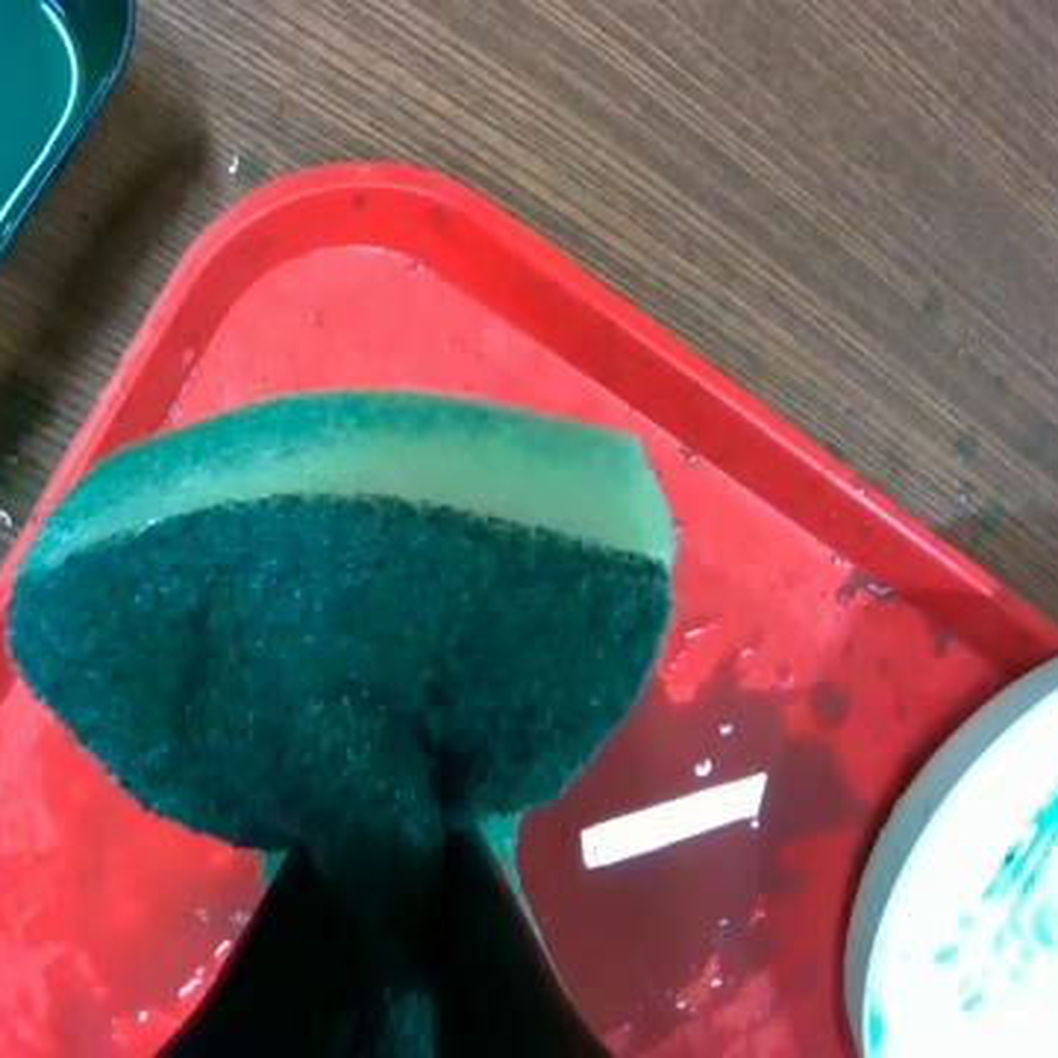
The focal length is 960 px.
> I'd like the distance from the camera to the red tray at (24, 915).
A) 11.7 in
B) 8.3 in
B
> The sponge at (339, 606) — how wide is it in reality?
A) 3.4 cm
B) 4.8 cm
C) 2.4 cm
B
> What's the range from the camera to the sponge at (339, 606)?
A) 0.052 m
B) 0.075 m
B
